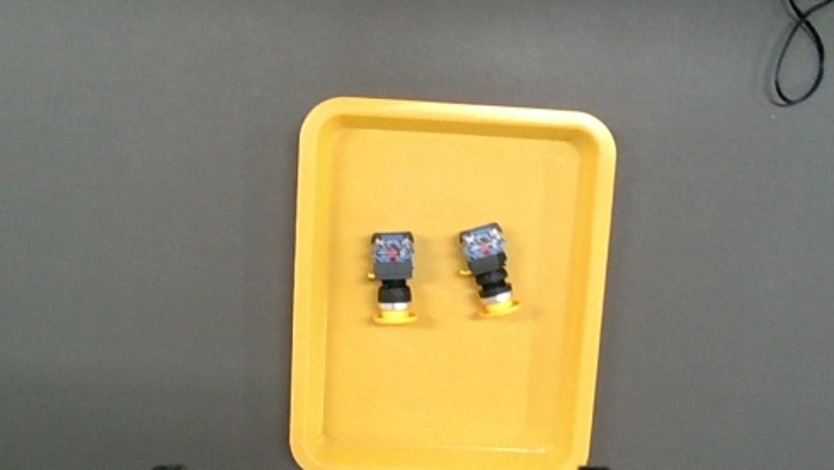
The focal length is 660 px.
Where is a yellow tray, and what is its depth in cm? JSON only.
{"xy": [451, 399], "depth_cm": 61.0}
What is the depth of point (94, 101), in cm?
57.4
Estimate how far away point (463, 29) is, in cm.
57.1
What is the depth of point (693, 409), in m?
0.615
